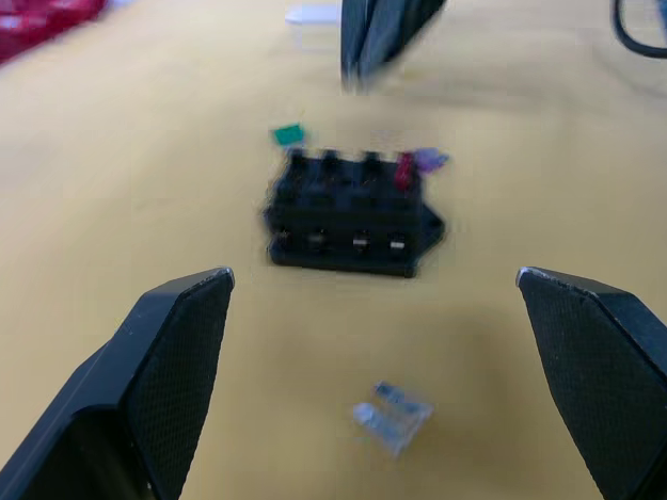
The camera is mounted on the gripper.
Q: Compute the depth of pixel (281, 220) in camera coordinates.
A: Measured from the camera, pixel (281, 220) is 0.172 m away.
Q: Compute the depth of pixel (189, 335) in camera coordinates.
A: Measured from the camera, pixel (189, 335) is 0.075 m away.
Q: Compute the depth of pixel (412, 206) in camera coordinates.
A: Measured from the camera, pixel (412, 206) is 0.161 m away.
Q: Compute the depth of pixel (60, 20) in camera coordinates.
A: Measured from the camera, pixel (60, 20) is 0.405 m away.
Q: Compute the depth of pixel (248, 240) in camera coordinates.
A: Measured from the camera, pixel (248, 240) is 0.190 m away.
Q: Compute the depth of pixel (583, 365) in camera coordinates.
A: Measured from the camera, pixel (583, 365) is 0.075 m away.
